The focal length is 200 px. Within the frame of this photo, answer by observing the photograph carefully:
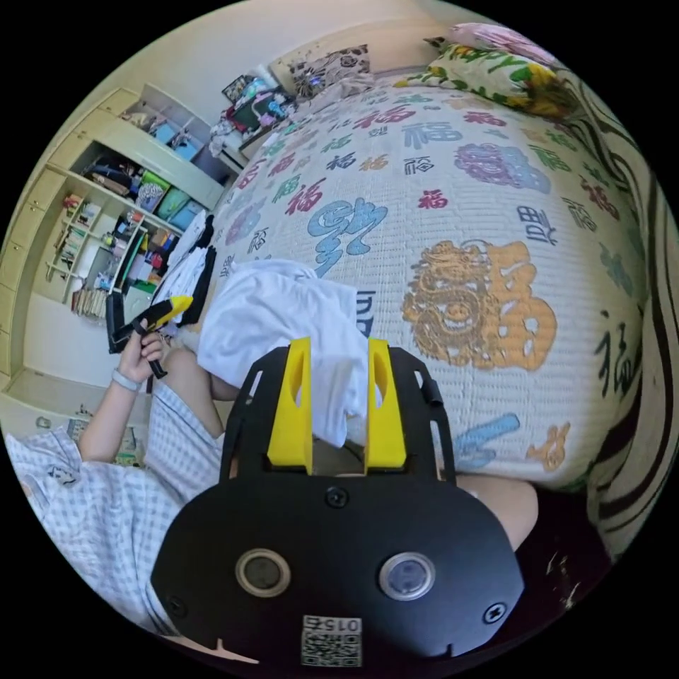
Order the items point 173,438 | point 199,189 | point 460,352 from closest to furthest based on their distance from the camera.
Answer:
1. point 460,352
2. point 173,438
3. point 199,189

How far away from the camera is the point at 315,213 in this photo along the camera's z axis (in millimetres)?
374

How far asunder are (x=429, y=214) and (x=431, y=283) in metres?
0.127

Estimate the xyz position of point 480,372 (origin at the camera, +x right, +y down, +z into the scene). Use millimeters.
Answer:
(160, 33, 189)

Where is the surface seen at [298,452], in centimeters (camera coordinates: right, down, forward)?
(-1.3, 3.7, 6.0)

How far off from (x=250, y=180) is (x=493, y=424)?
45.60 inches

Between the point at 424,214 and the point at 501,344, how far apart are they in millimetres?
226

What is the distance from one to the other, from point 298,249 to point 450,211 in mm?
288

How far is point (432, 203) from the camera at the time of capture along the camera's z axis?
0.257 m

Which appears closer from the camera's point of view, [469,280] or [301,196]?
[469,280]

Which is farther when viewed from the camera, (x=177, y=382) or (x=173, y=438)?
(x=177, y=382)

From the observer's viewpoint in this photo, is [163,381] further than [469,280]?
Yes

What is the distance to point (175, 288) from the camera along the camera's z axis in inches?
20.04

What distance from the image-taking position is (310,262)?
0.344 metres

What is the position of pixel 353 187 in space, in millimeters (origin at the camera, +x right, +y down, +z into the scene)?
(32, -324, 341)

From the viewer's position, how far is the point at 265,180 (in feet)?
1.948

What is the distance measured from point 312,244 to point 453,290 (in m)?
0.267

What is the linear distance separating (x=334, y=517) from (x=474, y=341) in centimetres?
23.1

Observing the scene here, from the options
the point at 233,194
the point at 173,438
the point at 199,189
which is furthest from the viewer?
the point at 199,189

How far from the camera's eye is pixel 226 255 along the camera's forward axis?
542 millimetres

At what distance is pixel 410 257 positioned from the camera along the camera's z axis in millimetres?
259

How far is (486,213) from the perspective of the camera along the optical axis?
8.34 inches

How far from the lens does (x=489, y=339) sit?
0.629 feet
